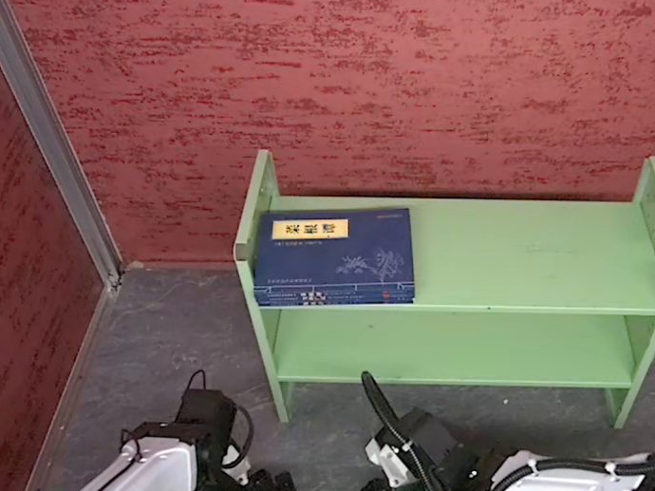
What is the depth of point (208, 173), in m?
1.109
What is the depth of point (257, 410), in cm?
104.5
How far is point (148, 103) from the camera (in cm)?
101.3
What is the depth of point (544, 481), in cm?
63.3
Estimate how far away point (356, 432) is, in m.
1.025
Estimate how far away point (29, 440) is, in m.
1.027
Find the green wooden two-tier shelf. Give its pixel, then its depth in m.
(504, 293), 0.820 m
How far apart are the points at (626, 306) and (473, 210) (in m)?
0.247
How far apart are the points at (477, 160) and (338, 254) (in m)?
0.379
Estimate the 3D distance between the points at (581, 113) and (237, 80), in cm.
50.3
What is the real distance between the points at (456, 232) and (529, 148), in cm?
25.6
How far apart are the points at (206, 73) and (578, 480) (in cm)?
76.2
